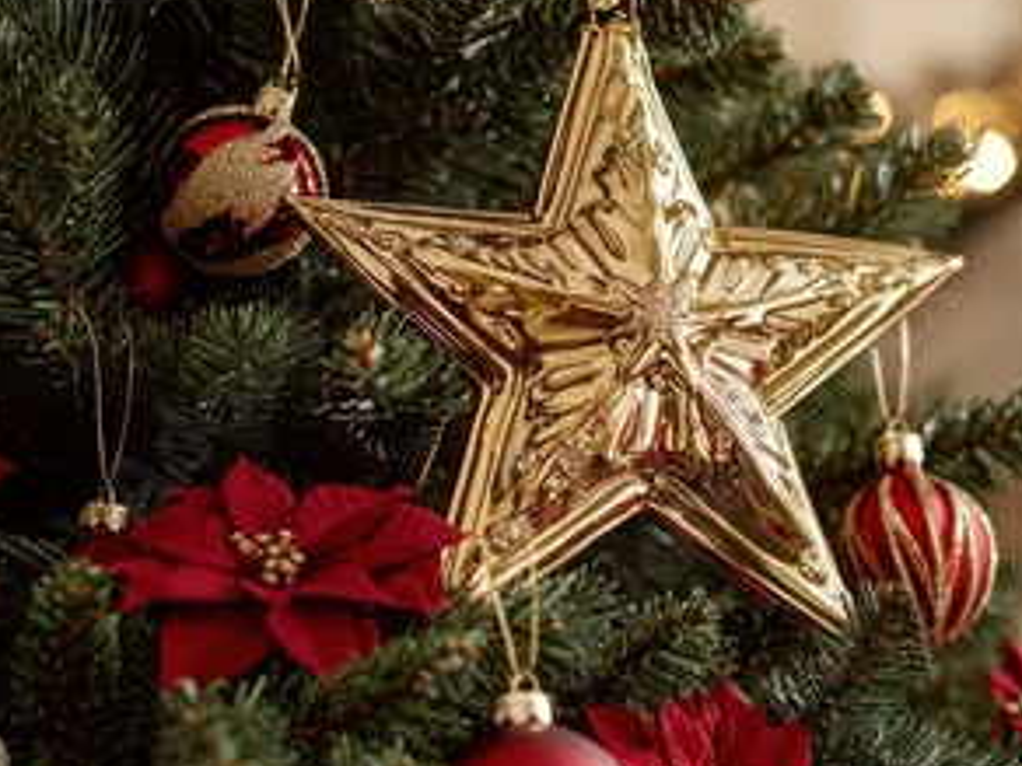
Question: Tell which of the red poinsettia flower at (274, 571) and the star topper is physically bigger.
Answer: the star topper

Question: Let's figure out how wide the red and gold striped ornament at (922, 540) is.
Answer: approx. 49 millimetres

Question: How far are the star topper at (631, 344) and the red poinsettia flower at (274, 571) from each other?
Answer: approx. 162 millimetres

